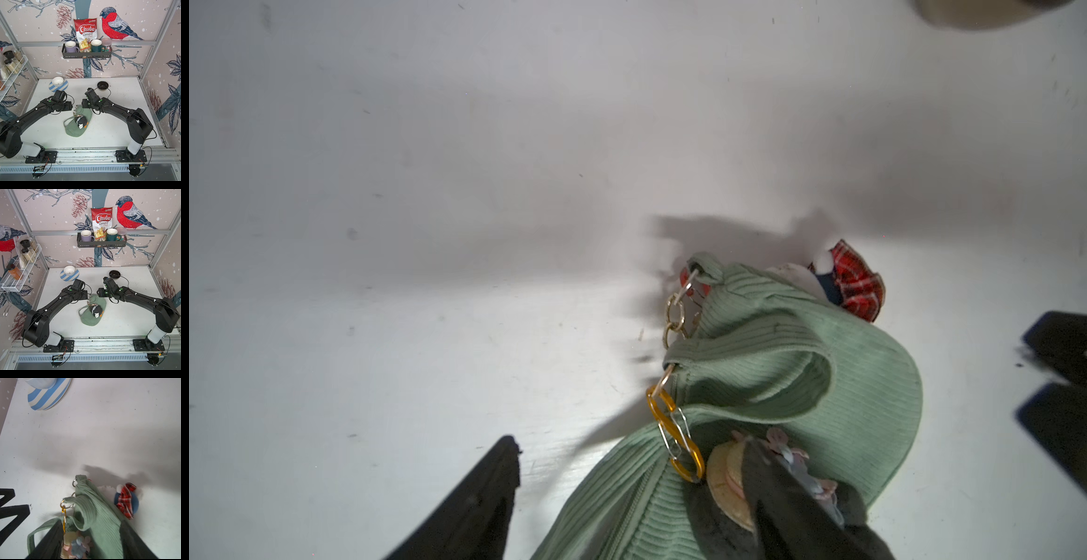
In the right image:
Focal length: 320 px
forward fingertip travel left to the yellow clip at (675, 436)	5.8 centimetres
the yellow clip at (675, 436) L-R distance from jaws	2.4 centimetres right
